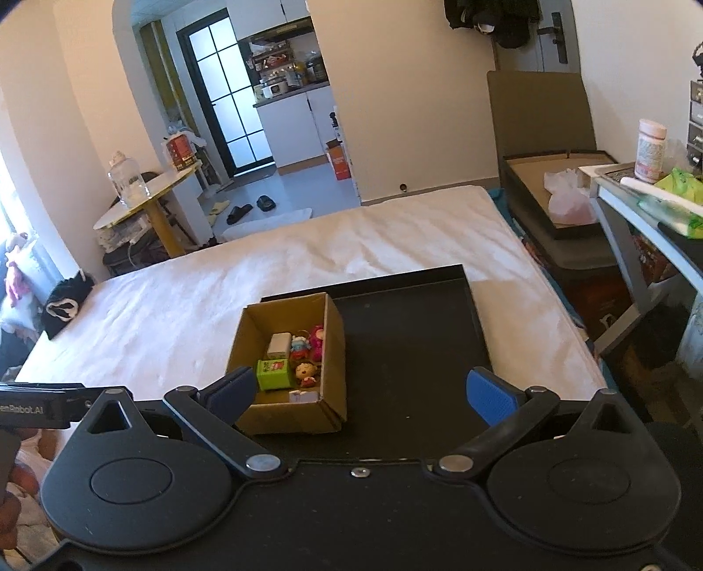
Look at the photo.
- What's the length of the vector from the surface at (469, 49) to the surface at (238, 25)? In inches, please.
- 95.7 inches.
- Please determine how far apart the surface at (115, 304) and the surface at (145, 321) are. In inches, please.
- 12.1 inches.
- Does the surface at (222, 362) sit beyond the 9.8 inches mark from the camera?
- Yep.
- Depth to the surface at (115, 304), please. In inches, please.
- 37.7 inches.
- Depth of the surface at (456, 116) minus depth of the surface at (469, 49)? In inches, please.
- 10.5 inches.
- Tell me how far into the scene the surface at (484, 211) sits, measured from the camera. In inches, please.
- 31.2 inches.
- Determine whether the surface at (145, 321) is located at a distance greater than 58 inches from the camera.
- Nope.
